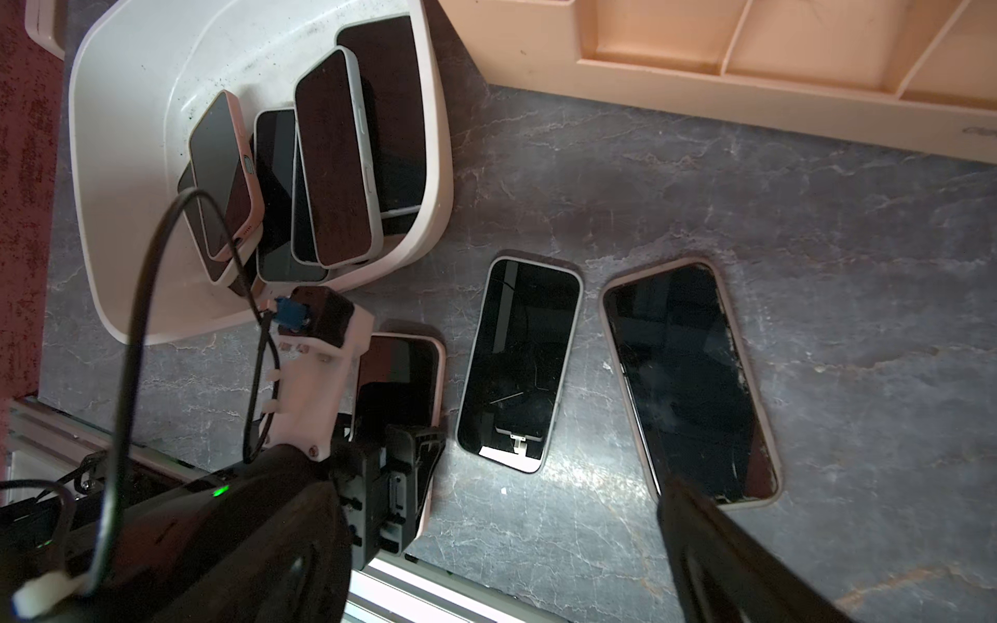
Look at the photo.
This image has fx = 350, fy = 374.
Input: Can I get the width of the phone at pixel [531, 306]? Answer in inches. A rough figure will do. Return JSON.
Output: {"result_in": 3}
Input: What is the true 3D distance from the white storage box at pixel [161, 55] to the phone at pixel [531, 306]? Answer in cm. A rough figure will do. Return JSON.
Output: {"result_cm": 42}
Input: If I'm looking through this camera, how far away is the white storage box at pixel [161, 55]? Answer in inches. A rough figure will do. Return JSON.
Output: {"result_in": 13}
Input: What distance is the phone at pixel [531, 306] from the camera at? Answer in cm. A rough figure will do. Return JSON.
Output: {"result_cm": 27}
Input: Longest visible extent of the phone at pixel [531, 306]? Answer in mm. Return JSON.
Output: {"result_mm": 152}
